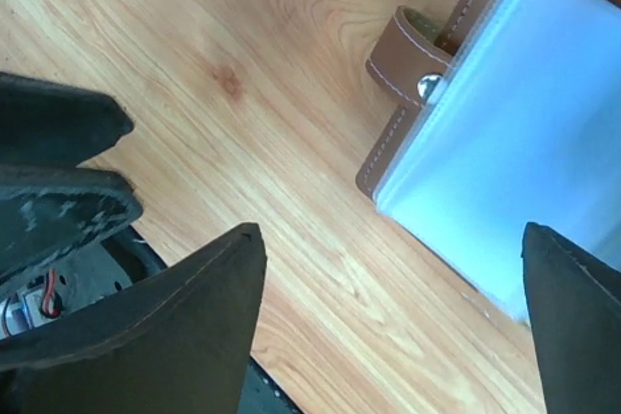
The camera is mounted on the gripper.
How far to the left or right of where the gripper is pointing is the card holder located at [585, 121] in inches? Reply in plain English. Maybe 2.2 inches right.
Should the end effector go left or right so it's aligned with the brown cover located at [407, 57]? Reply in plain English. That's right.
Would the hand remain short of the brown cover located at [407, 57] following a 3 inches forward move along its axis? no
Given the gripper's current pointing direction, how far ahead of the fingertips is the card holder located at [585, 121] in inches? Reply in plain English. It's 0.9 inches.
